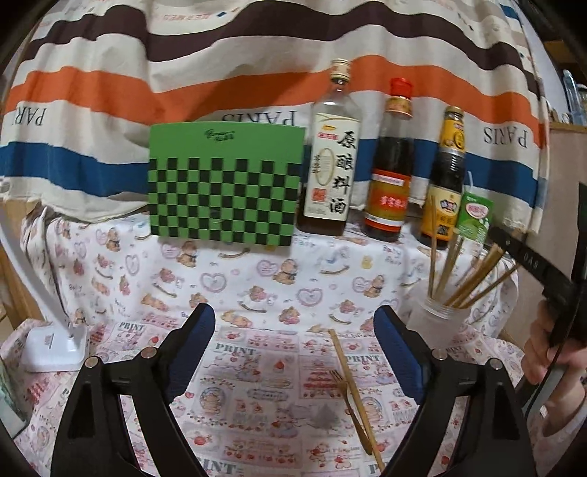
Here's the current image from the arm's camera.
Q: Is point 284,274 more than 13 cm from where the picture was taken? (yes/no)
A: yes
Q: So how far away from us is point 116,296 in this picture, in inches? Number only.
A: 11.1
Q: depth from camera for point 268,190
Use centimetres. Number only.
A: 23.0
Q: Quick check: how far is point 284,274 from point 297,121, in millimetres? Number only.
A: 246
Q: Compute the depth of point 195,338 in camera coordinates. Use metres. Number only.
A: 0.086
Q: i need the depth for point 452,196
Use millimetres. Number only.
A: 283
